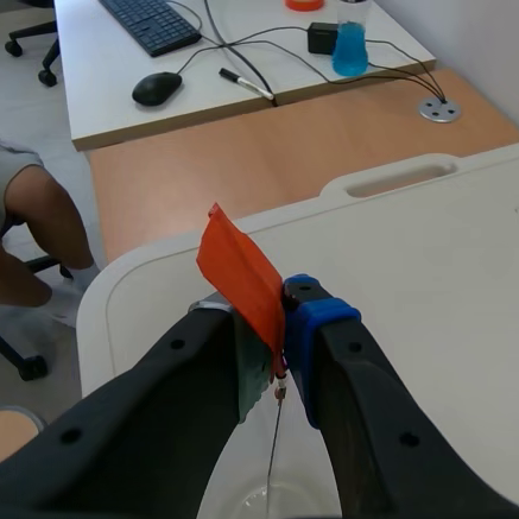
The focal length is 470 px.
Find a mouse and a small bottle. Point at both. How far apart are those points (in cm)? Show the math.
Mouse: at (156, 88), depth ≈ 80.6 cm
Small bottle: at (350, 56), depth ≈ 85.3 cm
Offset across the image ≈ 35.2 cm
Depth offset = 85.3 - 80.6 = 4.7 cm
Total distance = sqrt(offset across the image^2 + depth offset^2) = sqrt(35.2^2 + 4.7^2) = 35.5 cm
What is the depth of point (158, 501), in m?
0.077
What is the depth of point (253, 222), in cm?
35.9
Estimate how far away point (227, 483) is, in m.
0.251
